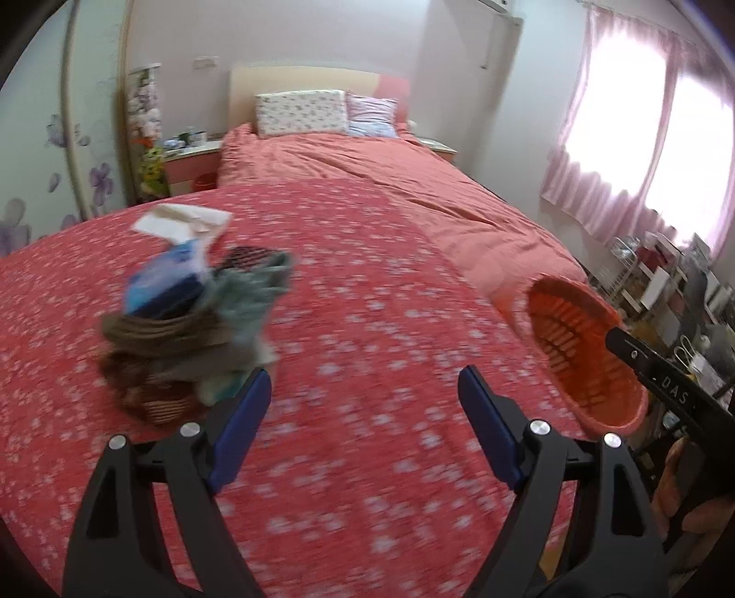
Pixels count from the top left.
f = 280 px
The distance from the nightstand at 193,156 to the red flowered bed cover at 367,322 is 181.4 cm.
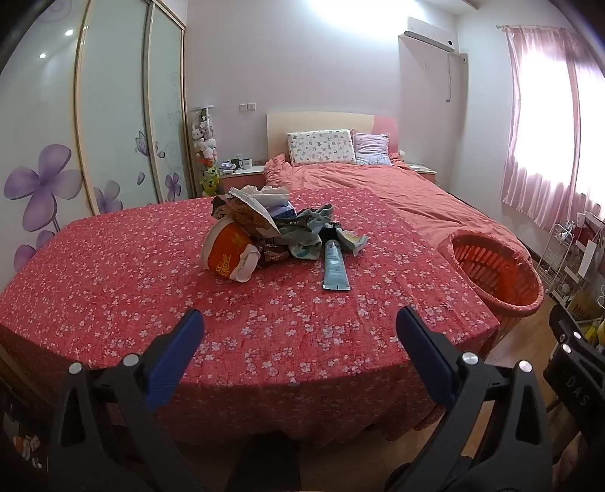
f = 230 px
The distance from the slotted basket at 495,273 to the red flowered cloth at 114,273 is 81.5 cm.
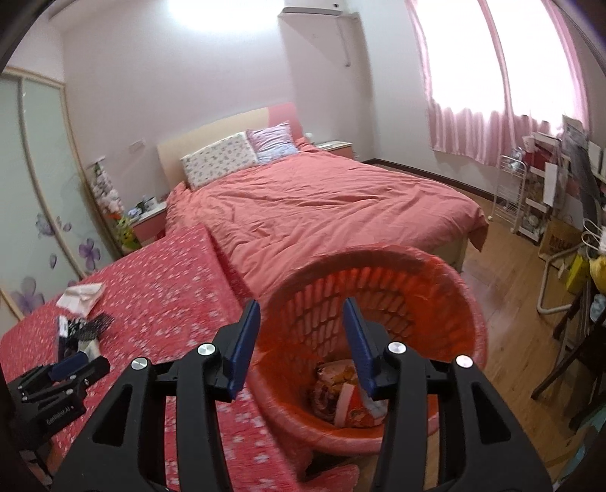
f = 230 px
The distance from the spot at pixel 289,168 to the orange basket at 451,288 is 161.1 cm.
